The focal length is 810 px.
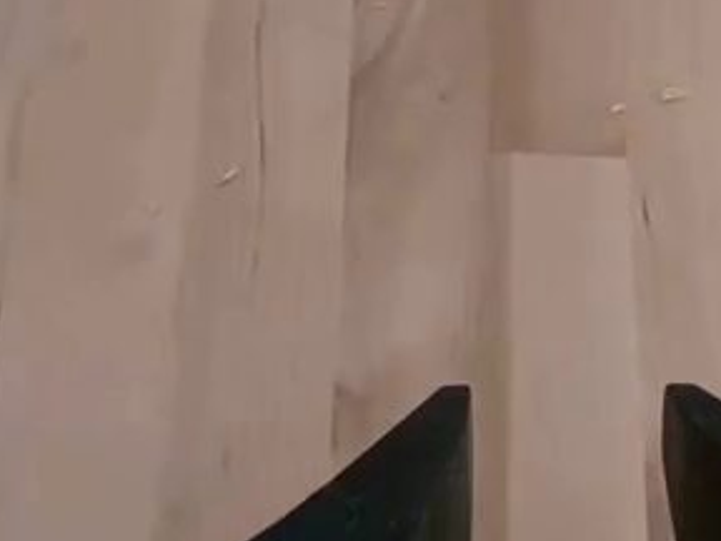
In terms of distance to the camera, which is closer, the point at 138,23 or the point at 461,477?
the point at 461,477

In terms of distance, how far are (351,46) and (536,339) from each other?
11.3 centimetres

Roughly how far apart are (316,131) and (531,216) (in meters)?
0.07

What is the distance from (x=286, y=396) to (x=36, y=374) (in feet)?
0.22

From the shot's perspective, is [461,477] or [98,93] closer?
[461,477]

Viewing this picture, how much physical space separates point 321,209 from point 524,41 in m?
0.09

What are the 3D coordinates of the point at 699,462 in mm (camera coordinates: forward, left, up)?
(86, -38, -22)

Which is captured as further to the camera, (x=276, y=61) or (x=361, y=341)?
(x=276, y=61)

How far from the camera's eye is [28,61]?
26.7 cm

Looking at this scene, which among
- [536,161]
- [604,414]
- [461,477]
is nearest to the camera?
[461,477]

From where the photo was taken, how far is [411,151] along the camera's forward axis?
0.26 m

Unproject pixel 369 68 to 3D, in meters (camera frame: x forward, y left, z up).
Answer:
(0.269, -0.004, 0.066)

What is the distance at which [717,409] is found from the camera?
93mm

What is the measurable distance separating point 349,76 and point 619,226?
0.10 meters

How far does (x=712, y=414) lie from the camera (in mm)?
90

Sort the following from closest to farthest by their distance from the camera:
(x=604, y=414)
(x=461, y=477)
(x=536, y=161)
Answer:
(x=461, y=477), (x=604, y=414), (x=536, y=161)

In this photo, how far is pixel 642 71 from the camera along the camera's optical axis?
10.69 inches

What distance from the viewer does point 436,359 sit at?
24.0 cm

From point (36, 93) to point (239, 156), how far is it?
0.06m

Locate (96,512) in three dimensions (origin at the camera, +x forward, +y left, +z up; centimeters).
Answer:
(22.7, 6.8, -6.4)

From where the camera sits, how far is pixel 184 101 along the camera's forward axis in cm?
26.4

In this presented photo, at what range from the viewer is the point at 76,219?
9.92 inches

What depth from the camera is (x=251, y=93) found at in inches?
10.45
